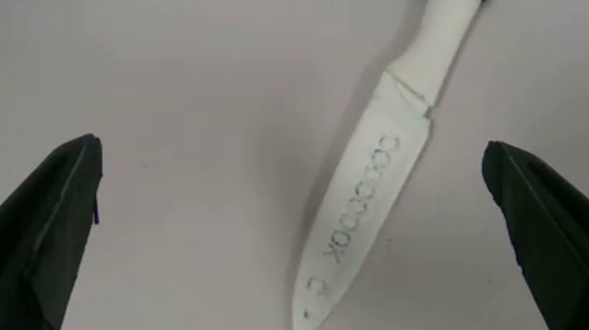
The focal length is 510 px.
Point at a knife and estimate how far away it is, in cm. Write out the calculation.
Position in the image: (385, 175)
Opposite edges: (370, 99), (429, 126)
Apparent size = sqrt((429 - 370)^2 + (126 - 99)^2) = 65 px
Actual size: about 2.9 cm
Distance = focal length * actual size / apparent size = 510 * 2.9 / 65 = 22.8 cm
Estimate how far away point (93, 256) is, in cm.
24.2
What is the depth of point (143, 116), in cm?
24.6
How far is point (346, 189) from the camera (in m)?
0.23
